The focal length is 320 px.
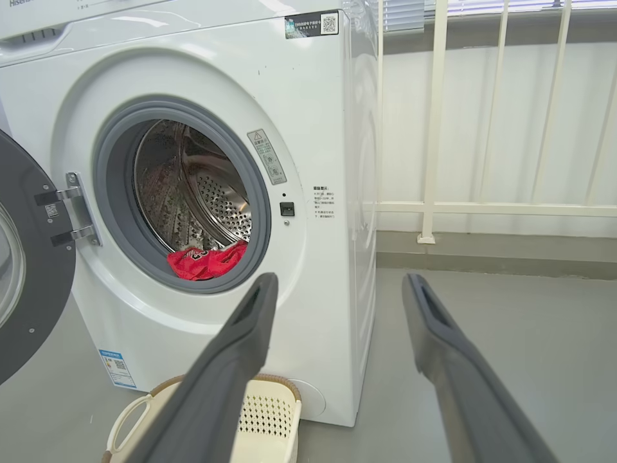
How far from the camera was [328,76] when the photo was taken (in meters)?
0.41

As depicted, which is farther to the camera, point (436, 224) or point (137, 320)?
point (436, 224)

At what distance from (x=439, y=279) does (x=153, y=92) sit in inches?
43.42

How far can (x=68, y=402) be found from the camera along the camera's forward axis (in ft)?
2.57

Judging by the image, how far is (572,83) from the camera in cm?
111.3

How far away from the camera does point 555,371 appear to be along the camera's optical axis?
707mm

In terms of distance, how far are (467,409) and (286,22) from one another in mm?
457

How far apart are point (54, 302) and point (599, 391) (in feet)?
3.77

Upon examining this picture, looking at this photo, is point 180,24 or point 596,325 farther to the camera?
point 596,325

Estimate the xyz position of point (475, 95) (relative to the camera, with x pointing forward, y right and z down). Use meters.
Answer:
(1.242, 0.663, -0.540)

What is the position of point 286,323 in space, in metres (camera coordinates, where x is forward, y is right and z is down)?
(0.556, -0.039, 0.165)

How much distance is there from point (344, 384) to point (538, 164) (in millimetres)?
1184

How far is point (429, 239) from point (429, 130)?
1.518ft

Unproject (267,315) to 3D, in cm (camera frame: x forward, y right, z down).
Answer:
(9.5, -1.3, 2.5)

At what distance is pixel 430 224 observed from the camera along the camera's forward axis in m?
1.38

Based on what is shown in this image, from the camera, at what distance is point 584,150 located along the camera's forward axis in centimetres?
115.6

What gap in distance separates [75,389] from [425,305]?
105.9cm

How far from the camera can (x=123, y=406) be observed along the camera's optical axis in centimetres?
75.2

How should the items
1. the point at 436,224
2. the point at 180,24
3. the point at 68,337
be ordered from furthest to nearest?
1. the point at 436,224
2. the point at 68,337
3. the point at 180,24

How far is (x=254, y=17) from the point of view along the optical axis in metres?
0.42

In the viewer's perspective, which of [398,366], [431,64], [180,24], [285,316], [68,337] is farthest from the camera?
[431,64]

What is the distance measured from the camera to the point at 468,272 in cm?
124.0

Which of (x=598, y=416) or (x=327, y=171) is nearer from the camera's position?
(x=327, y=171)
